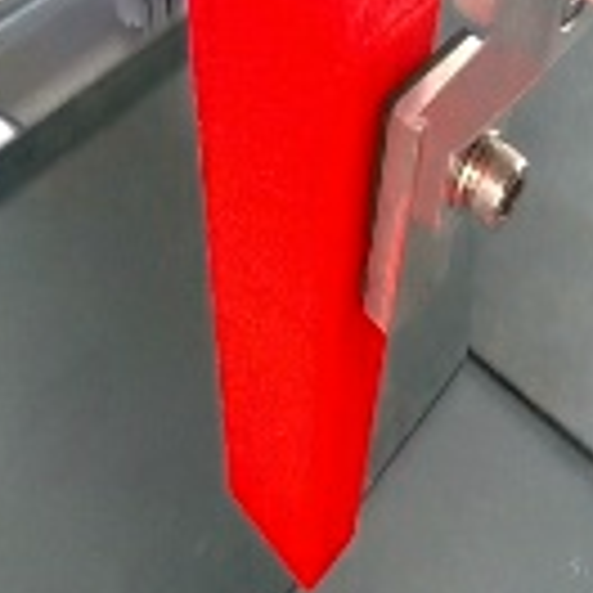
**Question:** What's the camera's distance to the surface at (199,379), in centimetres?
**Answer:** 35.6

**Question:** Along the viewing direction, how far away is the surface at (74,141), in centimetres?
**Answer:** 33.6

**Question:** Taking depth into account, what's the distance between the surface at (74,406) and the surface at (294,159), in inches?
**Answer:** 8.6

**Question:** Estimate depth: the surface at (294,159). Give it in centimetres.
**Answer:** 13.8

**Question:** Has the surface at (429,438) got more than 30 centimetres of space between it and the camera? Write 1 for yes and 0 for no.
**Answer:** 1

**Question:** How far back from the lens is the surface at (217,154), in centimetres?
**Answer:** 15.7

